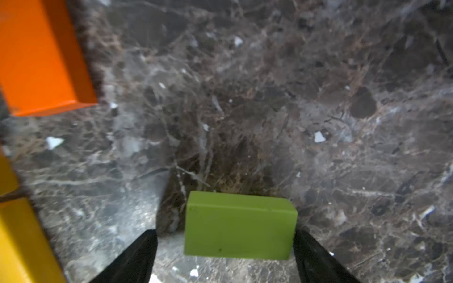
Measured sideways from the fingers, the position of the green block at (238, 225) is 0.3 in right.
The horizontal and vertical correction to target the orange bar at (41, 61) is 3.1 in left and 3.4 in up.
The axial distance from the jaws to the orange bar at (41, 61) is 0.5 in.
